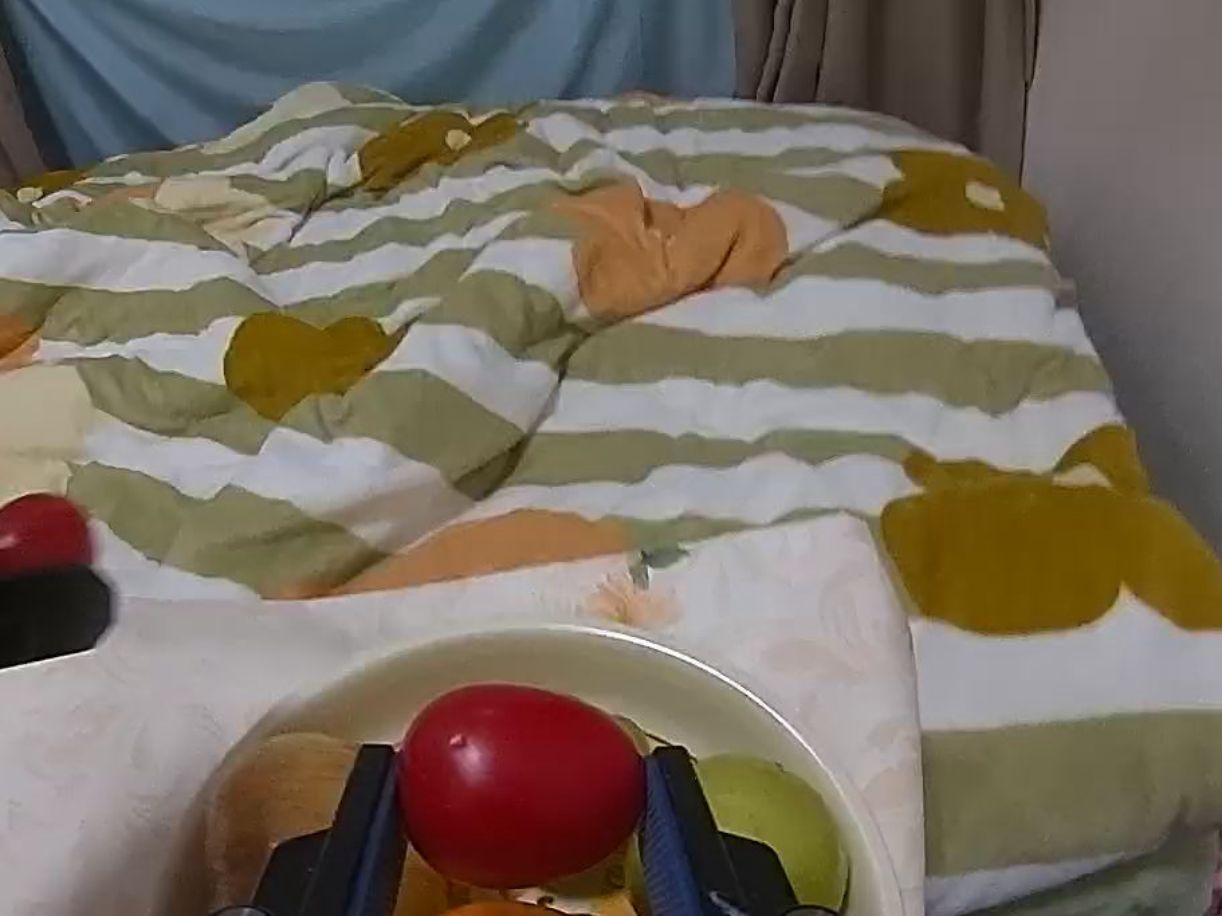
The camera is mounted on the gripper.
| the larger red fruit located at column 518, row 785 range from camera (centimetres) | 10.5 |
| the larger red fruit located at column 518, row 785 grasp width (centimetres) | 3.3 |
